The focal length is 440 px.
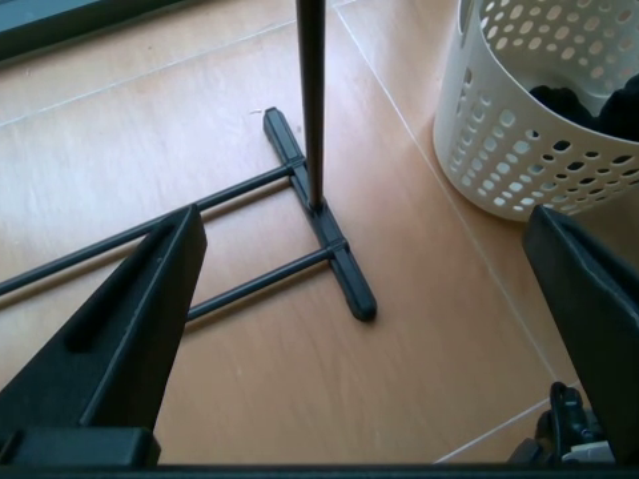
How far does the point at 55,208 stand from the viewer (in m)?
0.80

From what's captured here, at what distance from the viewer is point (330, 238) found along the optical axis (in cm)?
75.3

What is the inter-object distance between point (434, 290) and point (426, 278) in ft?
0.08

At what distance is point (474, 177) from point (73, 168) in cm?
72.2

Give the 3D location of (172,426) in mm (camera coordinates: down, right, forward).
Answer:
(293, -230, 685)

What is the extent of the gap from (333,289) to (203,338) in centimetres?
23.3

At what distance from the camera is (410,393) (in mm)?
693

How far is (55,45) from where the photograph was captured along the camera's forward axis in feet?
2.95

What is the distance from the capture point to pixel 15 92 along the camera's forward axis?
0.87 metres

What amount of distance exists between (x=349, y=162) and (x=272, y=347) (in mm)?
371

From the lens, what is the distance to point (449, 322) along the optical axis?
0.73 metres

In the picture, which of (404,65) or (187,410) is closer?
(187,410)

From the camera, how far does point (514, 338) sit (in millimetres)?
719

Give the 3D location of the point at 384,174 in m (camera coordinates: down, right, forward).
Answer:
(-0.123, 0.123, 0.827)

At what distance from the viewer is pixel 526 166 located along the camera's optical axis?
0.58 metres

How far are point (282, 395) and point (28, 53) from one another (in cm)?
84.5

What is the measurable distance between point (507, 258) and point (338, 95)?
45.9 cm

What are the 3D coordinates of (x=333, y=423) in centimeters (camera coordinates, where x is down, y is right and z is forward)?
(28.9, 2.2, 68.0)

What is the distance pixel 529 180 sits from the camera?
0.60 m
